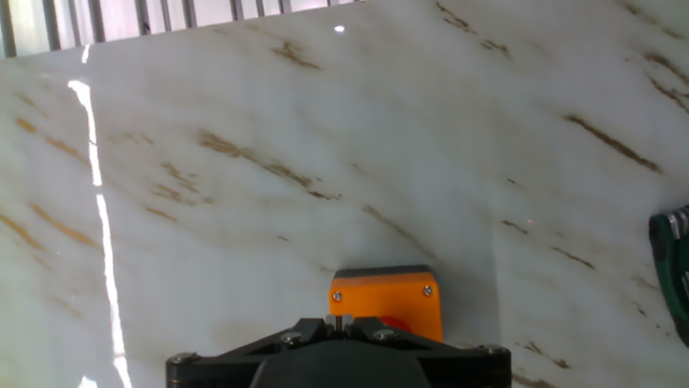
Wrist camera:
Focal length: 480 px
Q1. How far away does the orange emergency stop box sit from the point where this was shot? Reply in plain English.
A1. 13.2 in or so.

